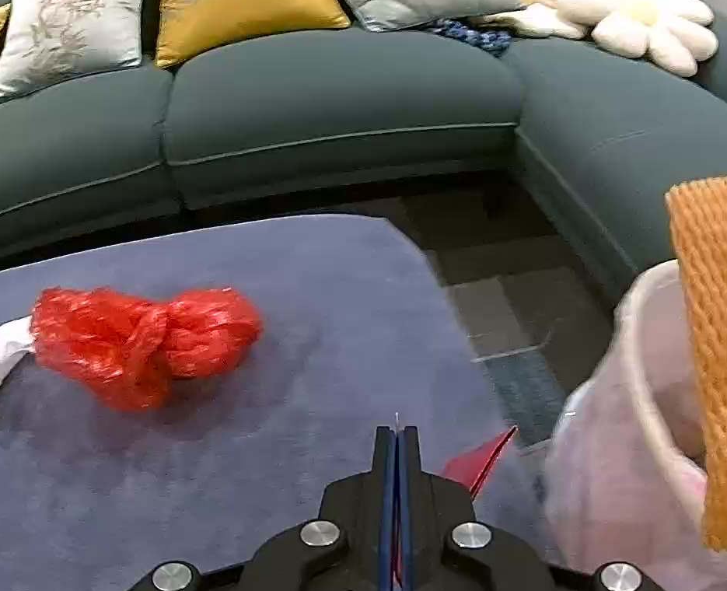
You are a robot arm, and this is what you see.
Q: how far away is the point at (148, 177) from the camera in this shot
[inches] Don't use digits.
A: Thirty-one inches
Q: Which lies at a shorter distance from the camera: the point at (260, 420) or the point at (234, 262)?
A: The point at (260, 420)
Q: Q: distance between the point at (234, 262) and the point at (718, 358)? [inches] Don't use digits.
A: Fourteen inches
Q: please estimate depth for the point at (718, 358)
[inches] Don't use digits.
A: Five inches
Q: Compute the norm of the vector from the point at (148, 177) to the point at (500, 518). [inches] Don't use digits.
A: Thirty-one inches
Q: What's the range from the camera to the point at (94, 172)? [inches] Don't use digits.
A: Twenty-nine inches
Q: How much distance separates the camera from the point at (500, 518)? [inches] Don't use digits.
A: Ten inches
